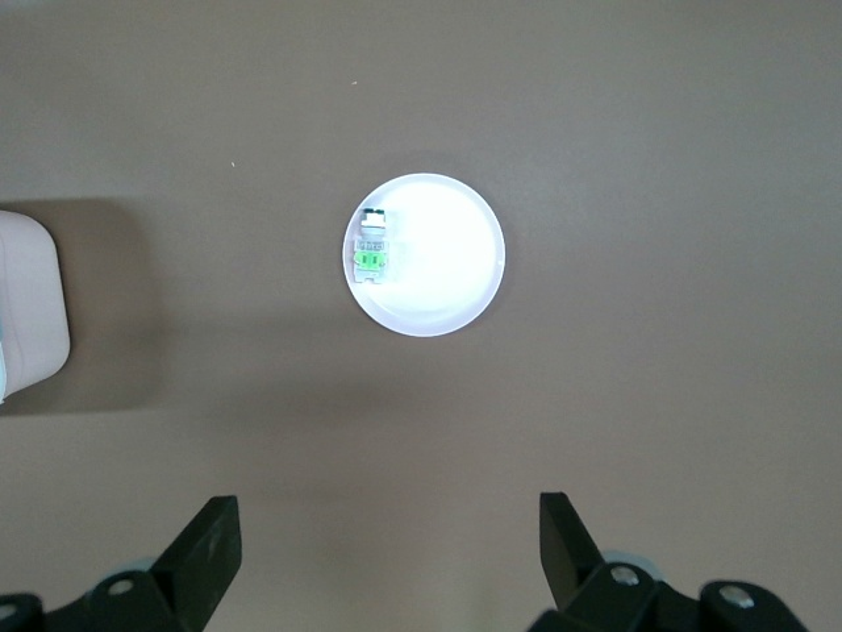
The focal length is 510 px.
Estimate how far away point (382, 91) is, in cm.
57.0
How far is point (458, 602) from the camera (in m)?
0.65
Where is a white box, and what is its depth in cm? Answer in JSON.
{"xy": [33, 315], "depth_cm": 53.4}
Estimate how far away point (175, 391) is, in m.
0.62
